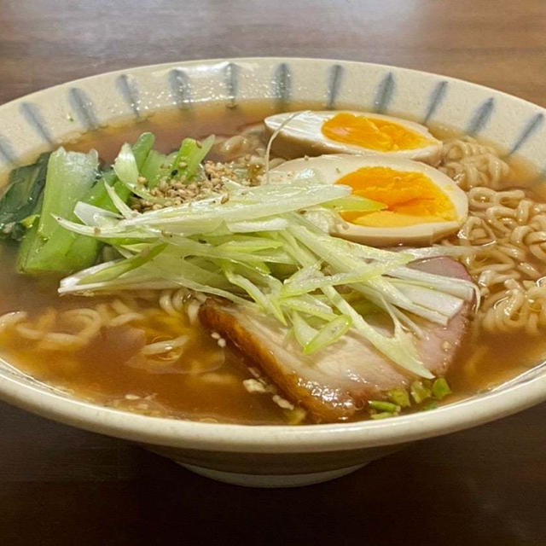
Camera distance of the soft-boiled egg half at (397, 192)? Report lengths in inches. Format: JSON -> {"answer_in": 12.9}
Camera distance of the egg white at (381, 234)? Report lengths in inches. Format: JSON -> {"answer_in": 12.4}
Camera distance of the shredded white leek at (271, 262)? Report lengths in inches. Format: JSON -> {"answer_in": 11.3}
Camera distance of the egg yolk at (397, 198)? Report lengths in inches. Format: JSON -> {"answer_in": 12.8}
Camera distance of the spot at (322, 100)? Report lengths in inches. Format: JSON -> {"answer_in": 16.0}
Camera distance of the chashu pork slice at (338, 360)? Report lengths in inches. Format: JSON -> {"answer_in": 10.5}
